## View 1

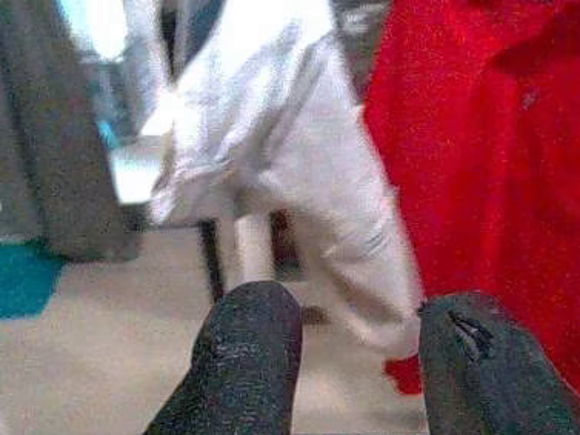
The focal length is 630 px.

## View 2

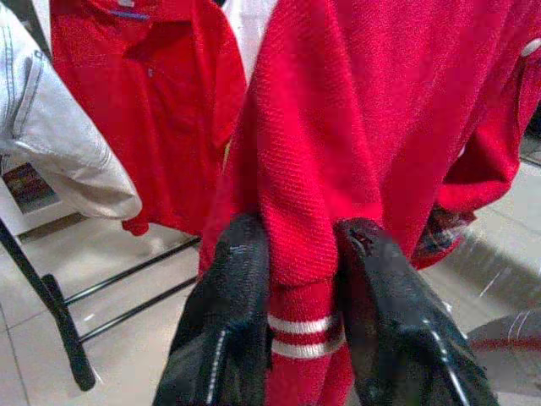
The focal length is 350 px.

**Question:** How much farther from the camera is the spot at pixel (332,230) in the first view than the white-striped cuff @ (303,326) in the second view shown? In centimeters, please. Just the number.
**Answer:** 52.8

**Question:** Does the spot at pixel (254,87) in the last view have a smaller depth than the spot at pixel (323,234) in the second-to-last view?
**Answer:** Yes

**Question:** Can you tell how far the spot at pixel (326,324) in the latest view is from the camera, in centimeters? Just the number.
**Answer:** 8.3

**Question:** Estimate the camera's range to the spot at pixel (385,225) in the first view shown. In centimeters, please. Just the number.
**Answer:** 60.7

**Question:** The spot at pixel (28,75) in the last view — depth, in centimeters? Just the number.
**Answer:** 46.6

